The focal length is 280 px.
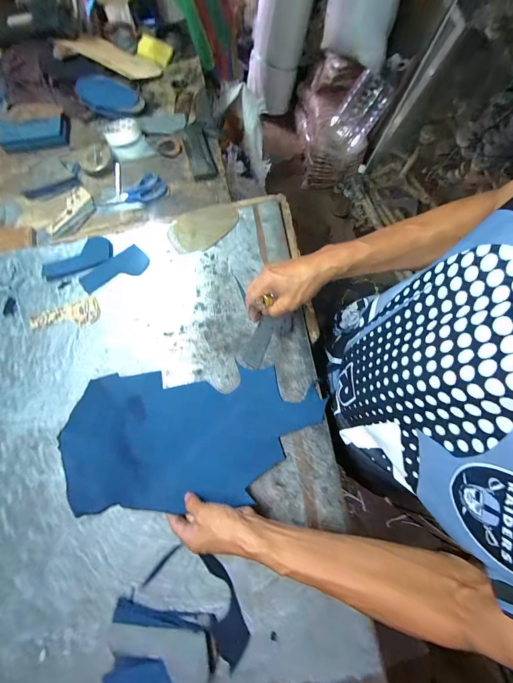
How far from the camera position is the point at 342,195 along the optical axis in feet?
5.344

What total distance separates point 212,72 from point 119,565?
124.9 centimetres

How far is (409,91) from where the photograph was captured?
4.352 feet

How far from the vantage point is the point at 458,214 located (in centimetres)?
33.2

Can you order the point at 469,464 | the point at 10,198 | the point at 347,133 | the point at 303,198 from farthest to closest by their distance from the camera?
the point at 303,198, the point at 347,133, the point at 10,198, the point at 469,464

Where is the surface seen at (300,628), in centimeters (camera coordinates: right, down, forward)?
(6.1, 39.3, 38.2)

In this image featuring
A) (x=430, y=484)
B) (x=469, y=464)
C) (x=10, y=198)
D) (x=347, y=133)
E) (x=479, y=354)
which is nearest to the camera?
(x=479, y=354)

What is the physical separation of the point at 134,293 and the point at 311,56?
1.940 m

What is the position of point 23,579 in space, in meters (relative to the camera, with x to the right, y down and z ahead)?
(-0.341, 0.349, 0.415)

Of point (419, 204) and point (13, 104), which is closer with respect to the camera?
point (13, 104)

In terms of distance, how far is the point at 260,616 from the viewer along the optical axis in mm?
389

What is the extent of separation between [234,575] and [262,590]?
45mm

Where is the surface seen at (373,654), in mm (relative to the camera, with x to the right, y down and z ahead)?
(153, 408, 361)

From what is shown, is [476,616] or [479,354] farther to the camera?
[476,616]

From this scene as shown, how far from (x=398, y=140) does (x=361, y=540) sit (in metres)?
1.822

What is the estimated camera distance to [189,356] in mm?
503

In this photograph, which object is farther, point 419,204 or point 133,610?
point 419,204

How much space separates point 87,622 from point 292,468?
35.6cm

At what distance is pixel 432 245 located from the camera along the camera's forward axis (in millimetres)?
354

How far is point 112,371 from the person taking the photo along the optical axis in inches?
19.69

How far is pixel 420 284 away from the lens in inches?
11.62

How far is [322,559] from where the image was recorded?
1.035 ft

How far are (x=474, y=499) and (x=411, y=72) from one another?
1856 mm
